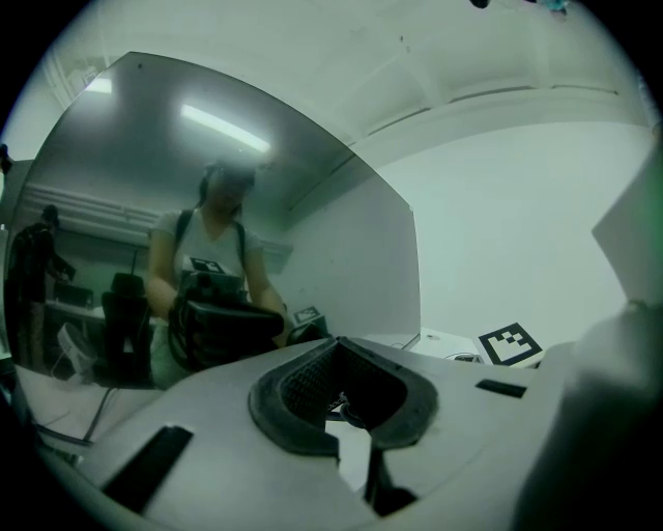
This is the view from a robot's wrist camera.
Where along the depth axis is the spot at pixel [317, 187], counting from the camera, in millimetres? Approximately 189 mm.
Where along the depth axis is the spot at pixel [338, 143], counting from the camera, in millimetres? Approximately 208 mm.
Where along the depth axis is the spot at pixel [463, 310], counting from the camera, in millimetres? Approximately 1102 mm.
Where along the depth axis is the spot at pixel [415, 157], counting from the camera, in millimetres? Approximately 1588 mm.
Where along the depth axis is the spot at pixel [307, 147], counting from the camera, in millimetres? Approximately 170 mm.
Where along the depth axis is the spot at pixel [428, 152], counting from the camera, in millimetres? Approximately 1467 mm.
